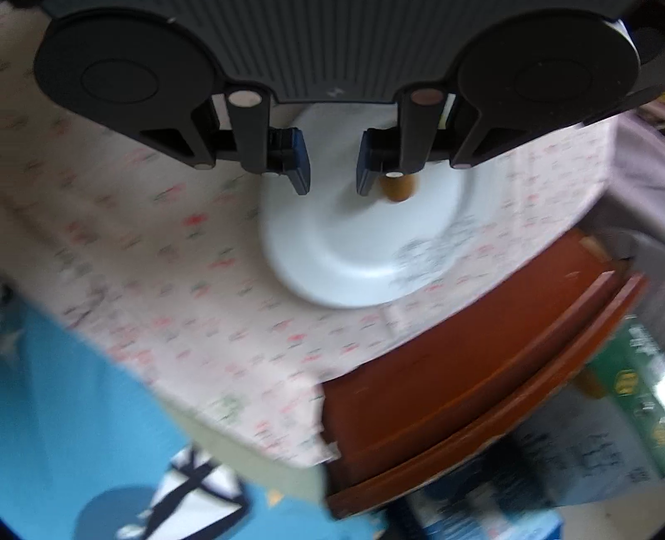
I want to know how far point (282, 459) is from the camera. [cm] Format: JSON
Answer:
{"result_cm": 21.4}
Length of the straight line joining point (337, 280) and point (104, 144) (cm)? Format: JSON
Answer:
{"result_cm": 19.7}
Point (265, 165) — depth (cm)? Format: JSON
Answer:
{"result_cm": 9.1}
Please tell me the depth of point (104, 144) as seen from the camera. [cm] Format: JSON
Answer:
{"result_cm": 13.0}
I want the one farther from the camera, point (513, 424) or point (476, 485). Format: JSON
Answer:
{"result": "point (476, 485)"}
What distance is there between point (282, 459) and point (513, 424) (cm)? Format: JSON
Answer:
{"result_cm": 21.8}
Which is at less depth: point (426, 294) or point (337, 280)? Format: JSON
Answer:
{"result": "point (337, 280)"}
